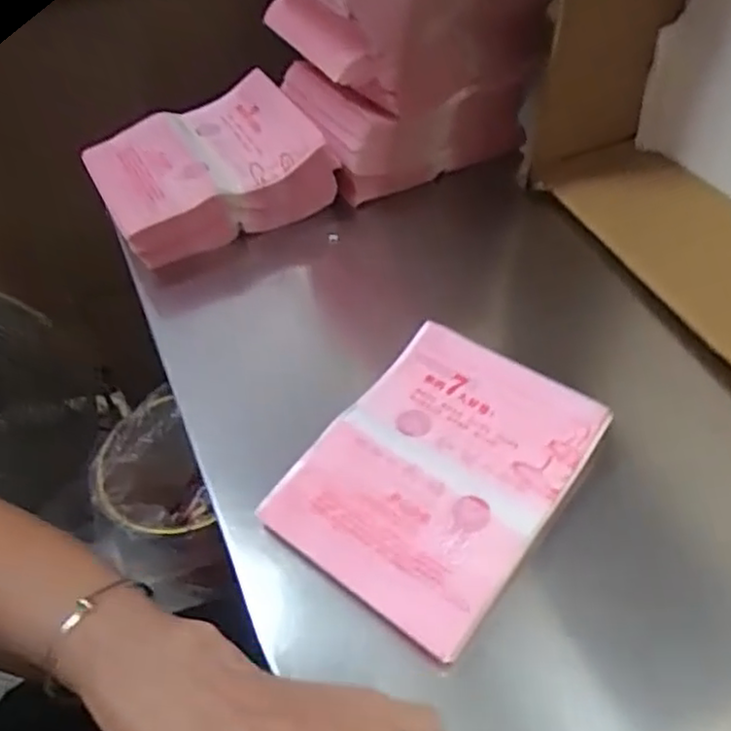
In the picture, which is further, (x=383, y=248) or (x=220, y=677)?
(x=383, y=248)

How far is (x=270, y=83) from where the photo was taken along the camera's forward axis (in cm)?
54.6

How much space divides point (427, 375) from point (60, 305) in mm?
707

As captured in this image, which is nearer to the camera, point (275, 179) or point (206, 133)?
point (275, 179)

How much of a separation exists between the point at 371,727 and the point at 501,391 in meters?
0.201

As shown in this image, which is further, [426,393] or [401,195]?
[401,195]

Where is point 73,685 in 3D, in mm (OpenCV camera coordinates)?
(-121, 133, 287)

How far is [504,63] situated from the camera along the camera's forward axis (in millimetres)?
519

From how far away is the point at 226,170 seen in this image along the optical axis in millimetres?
502

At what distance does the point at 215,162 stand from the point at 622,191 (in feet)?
0.981

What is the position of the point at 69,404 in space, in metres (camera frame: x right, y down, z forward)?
(-0.491, 0.065, 1.152)

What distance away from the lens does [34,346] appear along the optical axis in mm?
1006

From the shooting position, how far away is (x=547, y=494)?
1.213 ft

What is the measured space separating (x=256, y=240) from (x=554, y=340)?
0.254 m

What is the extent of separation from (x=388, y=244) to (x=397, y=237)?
0.033ft

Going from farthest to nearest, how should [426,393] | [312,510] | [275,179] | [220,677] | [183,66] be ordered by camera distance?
[183,66] → [275,179] → [426,393] → [312,510] → [220,677]

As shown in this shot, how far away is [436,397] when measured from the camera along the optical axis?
0.412m

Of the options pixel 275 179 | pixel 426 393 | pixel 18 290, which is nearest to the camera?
pixel 426 393

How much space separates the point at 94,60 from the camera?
0.755m

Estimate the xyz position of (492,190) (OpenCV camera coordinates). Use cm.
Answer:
(10.1, -13.9, 55.1)

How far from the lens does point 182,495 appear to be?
101.2cm

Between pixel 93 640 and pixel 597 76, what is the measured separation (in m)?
0.572

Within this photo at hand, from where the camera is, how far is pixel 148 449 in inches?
38.92
